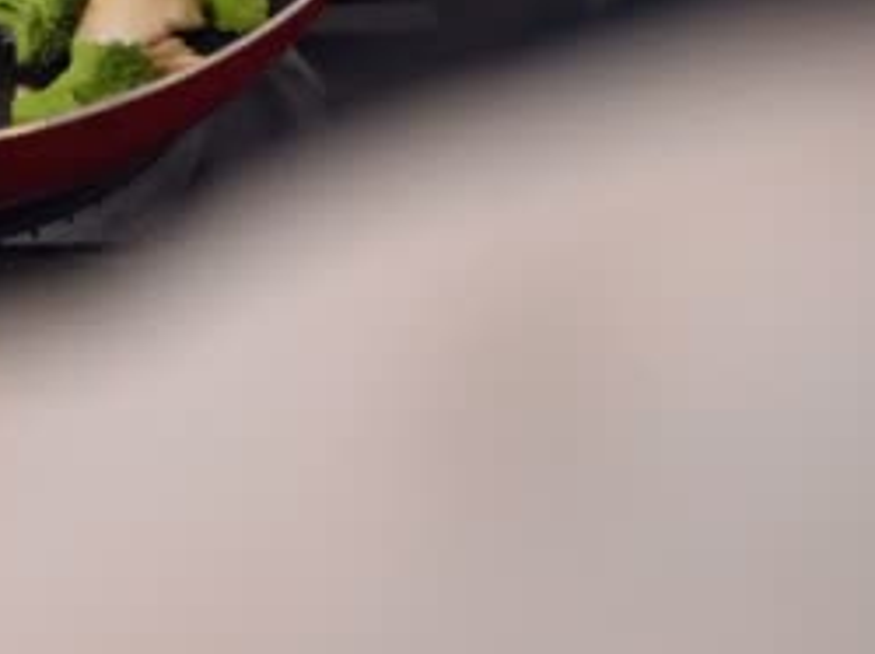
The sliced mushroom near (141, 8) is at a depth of 88.6 cm.
